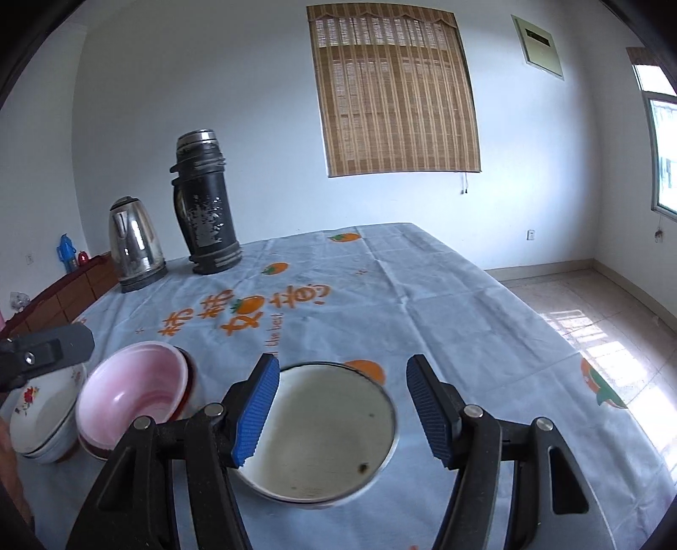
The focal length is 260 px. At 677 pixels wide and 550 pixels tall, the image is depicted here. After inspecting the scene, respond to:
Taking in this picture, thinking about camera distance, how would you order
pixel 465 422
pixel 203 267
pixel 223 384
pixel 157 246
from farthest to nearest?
pixel 157 246 → pixel 203 267 → pixel 223 384 → pixel 465 422

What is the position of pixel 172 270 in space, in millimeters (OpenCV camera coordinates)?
(-473, -57, 616)

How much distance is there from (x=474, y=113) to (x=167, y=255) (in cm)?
273.0

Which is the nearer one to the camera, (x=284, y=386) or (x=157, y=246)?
(x=284, y=386)

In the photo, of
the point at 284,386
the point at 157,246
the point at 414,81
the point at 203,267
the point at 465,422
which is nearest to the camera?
the point at 465,422

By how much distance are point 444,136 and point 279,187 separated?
4.134 feet

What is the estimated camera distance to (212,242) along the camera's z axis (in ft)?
1.70

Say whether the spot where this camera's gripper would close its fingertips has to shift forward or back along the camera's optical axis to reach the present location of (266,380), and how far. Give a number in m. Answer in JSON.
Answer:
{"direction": "back", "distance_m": 0.033}

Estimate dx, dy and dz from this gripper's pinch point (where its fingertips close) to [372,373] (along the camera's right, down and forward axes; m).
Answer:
(0.028, 0.040, 0.103)

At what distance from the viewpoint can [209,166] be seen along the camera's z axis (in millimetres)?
455

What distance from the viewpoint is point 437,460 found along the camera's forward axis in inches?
5.63

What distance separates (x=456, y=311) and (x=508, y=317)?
7.0 cm

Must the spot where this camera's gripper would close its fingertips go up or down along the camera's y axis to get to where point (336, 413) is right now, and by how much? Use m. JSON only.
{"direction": "down", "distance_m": 0.055}

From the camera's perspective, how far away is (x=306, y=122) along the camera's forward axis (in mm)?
1477

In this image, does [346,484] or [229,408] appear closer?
[229,408]

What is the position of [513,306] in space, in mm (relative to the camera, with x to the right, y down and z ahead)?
(230, 20, 293)

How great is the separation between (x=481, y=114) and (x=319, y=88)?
1233mm

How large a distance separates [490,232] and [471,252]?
0.776ft

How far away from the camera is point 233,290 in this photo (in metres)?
0.44

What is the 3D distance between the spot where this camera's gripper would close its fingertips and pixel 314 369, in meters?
0.06

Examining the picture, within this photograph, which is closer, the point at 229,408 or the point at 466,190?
the point at 229,408

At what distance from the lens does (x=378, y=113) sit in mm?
1495

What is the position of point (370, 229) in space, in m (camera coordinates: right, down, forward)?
(0.083, -0.171, 0.709)

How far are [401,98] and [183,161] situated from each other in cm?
166.9

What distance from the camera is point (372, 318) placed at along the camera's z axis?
0.32m

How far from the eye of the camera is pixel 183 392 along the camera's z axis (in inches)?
5.62

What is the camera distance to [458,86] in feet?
4.45
